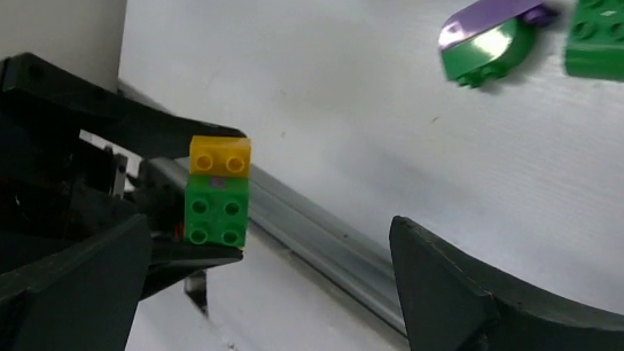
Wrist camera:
Given the gripper's current pointing direction, how far ahead of the fingertips is the yellow brick @ (216, 156)?

That'd be 72 millimetres.

Along the gripper's forward direction, how far do the fingertips have left to the green brick @ (486, 56)?

137 millimetres ahead.

how far forward must the claw go to be level with the green lego @ (606, 32)

The green lego @ (606, 32) is 119 millimetres ahead.

What lateral offset separates the green lego @ (606, 32) from the gripper's fingertips?

Maybe 169 millimetres to the right.

Work out how far left or right the yellow brick @ (216, 156) is from the claw.

For the yellow brick @ (216, 156): 31 millimetres to the left.

need to line the fingers up with the green brick @ (486, 56), which way, left or right?

Confirmed: right.

